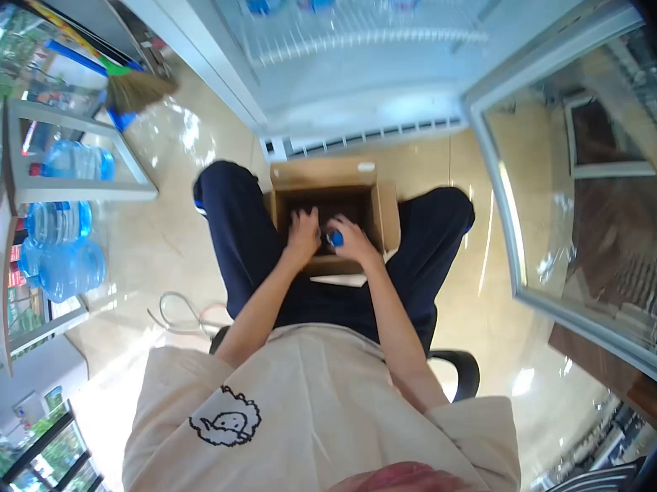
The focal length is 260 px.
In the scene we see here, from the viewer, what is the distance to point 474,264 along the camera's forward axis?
3.148ft

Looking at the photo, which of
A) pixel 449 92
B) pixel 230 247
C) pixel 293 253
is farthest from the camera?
pixel 449 92

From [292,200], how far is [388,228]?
39.2cm

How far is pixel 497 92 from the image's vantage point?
1.429 feet

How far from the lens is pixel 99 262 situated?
2.880ft

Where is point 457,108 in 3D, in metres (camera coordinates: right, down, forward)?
(0.373, -0.389, 0.590)

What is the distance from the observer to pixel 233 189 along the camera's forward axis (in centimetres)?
46.2

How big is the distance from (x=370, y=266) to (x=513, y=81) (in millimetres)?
540

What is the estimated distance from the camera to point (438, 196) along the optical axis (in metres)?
0.511

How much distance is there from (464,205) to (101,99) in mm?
1585

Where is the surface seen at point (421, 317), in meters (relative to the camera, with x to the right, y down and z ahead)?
(0.207, 0.159, 0.528)

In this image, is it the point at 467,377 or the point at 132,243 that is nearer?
the point at 467,377

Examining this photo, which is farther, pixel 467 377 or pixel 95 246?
pixel 95 246

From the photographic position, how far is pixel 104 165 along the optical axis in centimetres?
78.7

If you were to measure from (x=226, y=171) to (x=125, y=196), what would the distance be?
852mm

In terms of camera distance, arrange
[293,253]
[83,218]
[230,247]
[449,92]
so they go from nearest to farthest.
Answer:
[230,247], [293,253], [449,92], [83,218]

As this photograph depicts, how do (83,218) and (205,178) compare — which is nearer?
(205,178)

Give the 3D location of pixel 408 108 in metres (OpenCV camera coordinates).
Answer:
(0.215, -0.361, 0.585)

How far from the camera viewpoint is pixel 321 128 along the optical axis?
1.942ft

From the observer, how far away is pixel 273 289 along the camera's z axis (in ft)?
1.498

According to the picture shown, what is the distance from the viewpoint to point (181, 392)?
221 millimetres

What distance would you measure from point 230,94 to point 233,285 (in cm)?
35.8

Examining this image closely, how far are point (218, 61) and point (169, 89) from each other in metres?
0.912
